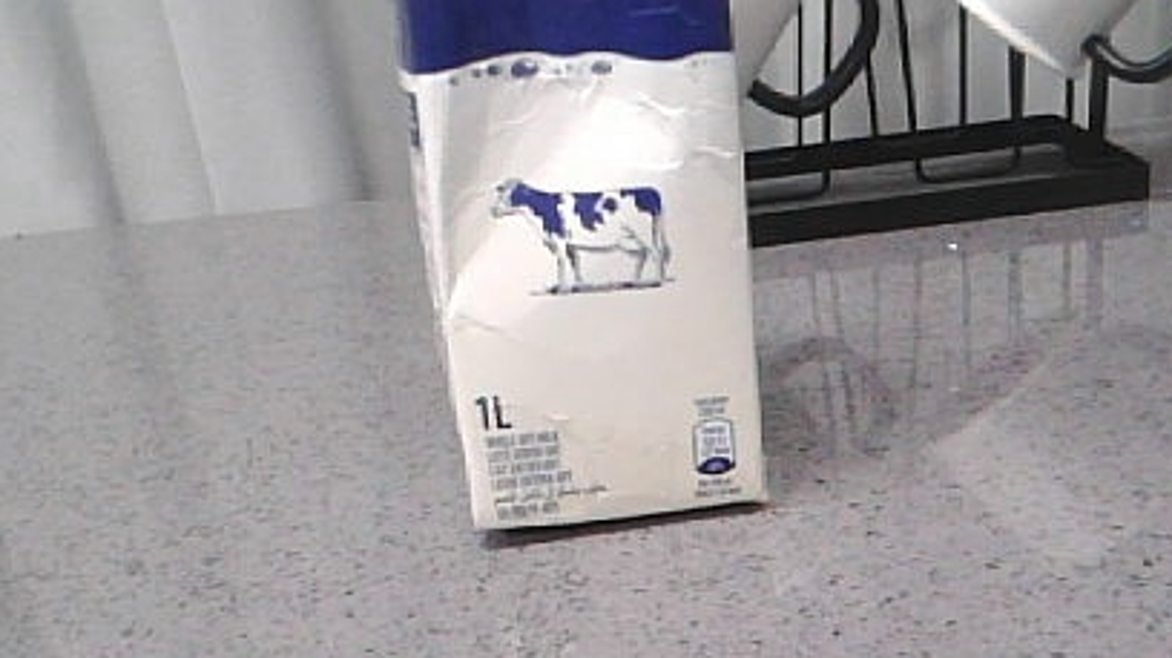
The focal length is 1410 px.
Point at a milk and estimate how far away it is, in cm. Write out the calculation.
Position in the image: (564, 27)
Edge pixels: (420, 219), (741, 193)
Apparent size = √((741 - 420)² + (219 - 193)²) = 322 px
Actual size ≈ 7.2 cm
Distance from the camera = focal length · actual size / apparent size = 1410 · 7.2 / 322 = 31.5 cm
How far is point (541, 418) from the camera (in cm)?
33.7
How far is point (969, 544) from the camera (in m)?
0.329
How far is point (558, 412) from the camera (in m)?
0.337
